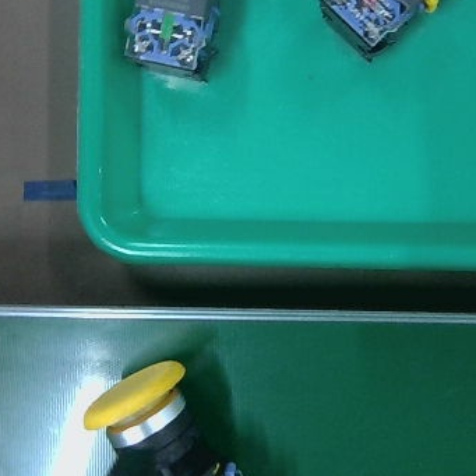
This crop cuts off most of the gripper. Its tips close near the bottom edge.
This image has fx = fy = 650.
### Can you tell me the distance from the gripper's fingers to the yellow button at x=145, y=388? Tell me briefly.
Approximately 4.0 in.

